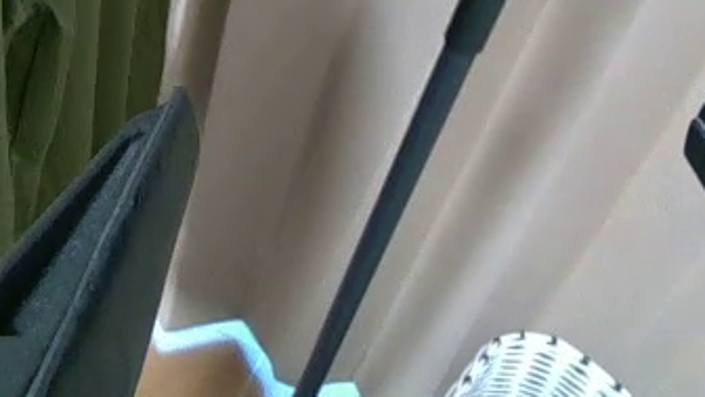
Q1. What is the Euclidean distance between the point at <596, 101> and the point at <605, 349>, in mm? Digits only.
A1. 334

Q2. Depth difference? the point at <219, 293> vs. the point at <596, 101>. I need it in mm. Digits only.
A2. 386

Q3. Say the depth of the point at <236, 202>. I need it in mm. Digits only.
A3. 893

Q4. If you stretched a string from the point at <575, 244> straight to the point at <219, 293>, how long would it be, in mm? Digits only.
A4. 523

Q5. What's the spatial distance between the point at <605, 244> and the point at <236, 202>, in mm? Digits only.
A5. 455

